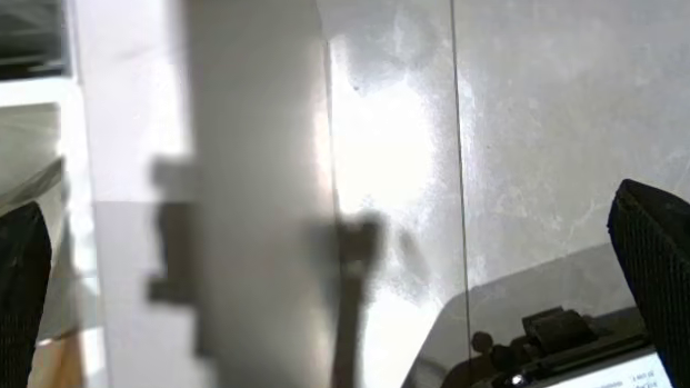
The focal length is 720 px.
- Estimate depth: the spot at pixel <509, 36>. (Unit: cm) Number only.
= 88.9
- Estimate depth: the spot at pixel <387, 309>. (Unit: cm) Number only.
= 88.9
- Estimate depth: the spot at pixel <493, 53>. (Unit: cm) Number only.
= 88.7
